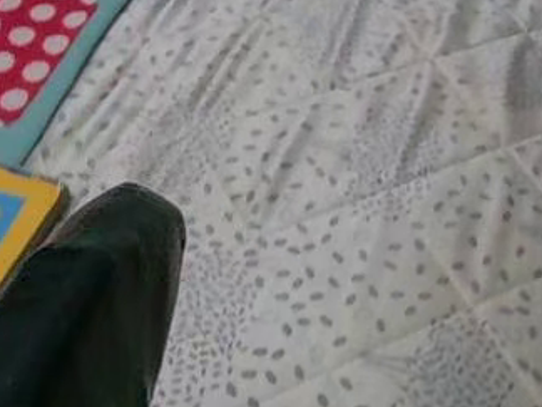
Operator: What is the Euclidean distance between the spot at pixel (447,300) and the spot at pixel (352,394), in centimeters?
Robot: 8.5 cm
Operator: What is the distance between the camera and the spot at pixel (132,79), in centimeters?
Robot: 51.7 cm
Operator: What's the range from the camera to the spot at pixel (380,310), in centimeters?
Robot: 41.3 cm
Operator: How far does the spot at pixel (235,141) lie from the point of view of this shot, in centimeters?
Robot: 48.5 cm
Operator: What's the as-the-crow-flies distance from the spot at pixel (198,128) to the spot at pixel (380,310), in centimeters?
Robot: 18.4 cm
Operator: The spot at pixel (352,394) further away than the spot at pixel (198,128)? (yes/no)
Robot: no
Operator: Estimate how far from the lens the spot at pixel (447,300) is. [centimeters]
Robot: 41.7 cm
